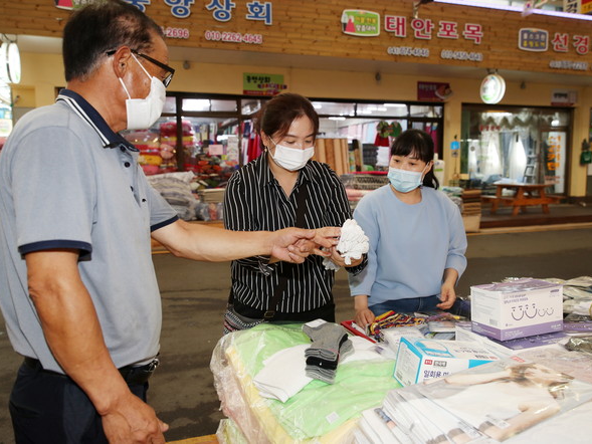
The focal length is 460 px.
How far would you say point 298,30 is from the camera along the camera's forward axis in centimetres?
854

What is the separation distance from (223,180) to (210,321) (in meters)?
5.93

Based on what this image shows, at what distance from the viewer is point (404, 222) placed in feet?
7.86

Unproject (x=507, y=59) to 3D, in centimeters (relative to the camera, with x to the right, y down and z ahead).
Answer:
(470, -361, 1015)

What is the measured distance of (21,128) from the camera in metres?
1.08

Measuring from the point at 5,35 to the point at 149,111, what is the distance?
7.96m

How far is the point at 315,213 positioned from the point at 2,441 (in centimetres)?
224

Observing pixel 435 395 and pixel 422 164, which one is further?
pixel 422 164

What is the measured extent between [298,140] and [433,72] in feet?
33.7

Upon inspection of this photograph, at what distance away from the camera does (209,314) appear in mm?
4815

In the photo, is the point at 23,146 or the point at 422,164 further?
the point at 422,164

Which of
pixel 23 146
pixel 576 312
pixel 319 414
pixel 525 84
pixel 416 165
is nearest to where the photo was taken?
pixel 23 146

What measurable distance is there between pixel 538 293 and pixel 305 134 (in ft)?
3.74

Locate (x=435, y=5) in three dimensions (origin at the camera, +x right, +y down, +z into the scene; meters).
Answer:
(2.89, -4.48, 9.43)

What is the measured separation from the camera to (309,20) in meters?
8.59

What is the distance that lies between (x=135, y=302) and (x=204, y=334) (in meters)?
3.21

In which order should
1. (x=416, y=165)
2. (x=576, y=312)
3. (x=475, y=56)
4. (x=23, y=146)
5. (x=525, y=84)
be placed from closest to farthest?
(x=23, y=146) < (x=576, y=312) < (x=416, y=165) < (x=475, y=56) < (x=525, y=84)

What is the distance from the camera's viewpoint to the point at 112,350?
4.02 ft

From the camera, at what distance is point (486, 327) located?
1569 millimetres

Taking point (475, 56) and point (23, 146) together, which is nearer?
point (23, 146)

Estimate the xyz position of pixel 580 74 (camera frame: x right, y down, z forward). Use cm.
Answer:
(688, -356, 1104)

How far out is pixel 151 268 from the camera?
132 centimetres

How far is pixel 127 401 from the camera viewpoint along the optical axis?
3.55 feet
